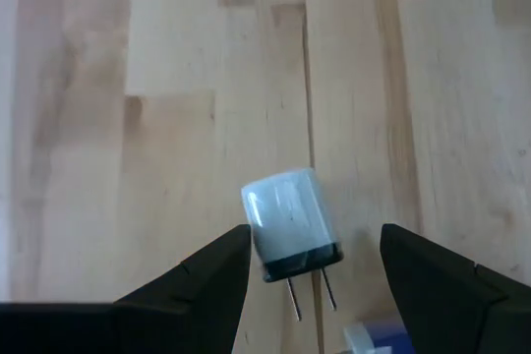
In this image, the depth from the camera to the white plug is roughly 4 inches.
